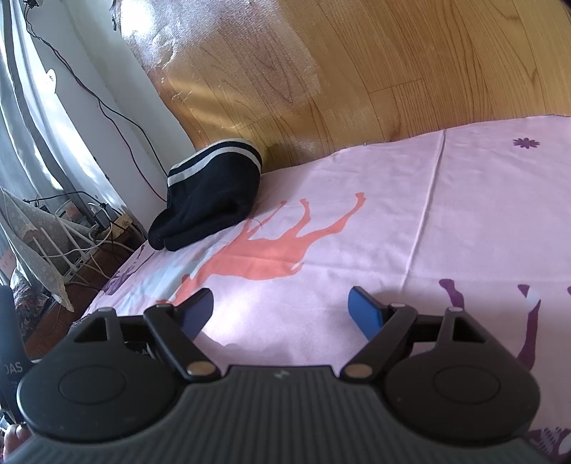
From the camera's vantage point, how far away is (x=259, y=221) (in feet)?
1.05

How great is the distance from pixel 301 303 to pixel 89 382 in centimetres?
15.8

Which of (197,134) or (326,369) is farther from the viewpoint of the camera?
(197,134)

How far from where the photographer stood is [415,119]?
312 millimetres

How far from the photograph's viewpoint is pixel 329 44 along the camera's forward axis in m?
0.29

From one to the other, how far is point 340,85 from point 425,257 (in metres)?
0.29

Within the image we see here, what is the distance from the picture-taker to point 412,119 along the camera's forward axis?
1.032ft

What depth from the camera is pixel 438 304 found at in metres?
0.14

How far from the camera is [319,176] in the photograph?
35.1 cm

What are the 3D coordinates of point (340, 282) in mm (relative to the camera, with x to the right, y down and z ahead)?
(38, 31, 188)

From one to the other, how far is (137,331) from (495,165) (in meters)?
0.30

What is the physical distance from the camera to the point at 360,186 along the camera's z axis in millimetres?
280

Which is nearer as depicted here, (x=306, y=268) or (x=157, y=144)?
(x=306, y=268)

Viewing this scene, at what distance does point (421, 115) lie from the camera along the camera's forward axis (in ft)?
1.00

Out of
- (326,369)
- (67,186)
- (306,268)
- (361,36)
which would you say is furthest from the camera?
(67,186)

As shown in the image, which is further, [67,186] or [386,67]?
[67,186]

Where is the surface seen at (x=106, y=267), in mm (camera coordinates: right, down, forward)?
(-484, 73, 582)

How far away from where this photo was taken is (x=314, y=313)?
0.582 ft

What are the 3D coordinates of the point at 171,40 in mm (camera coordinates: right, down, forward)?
(-221, -377, 359)

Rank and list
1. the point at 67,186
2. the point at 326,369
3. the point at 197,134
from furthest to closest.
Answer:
the point at 67,186 → the point at 197,134 → the point at 326,369

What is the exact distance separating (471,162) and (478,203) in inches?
2.97

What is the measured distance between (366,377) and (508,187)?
0.722ft

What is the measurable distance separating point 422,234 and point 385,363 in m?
0.15
